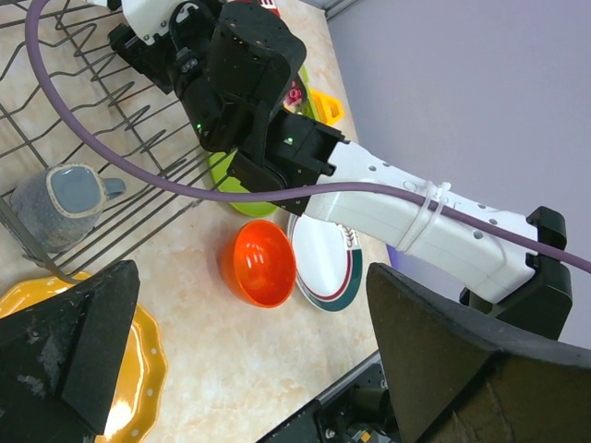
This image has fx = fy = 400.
Which direction, right or left, would the grey mug at (62,198) travel in this view if relocated to the gripper's other side?
right

Of two statements, 'the grey mug at (62,198) is left of the centre' and 'the grey mug at (62,198) is right of the centre', which is false, the second or the first?
the second

